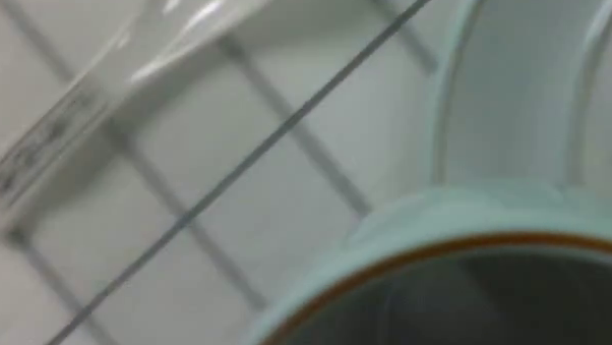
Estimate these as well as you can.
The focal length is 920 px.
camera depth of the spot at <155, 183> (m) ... 0.27
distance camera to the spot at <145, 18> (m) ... 0.26
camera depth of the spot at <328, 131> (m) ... 0.27
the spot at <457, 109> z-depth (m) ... 0.24
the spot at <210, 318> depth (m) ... 0.27
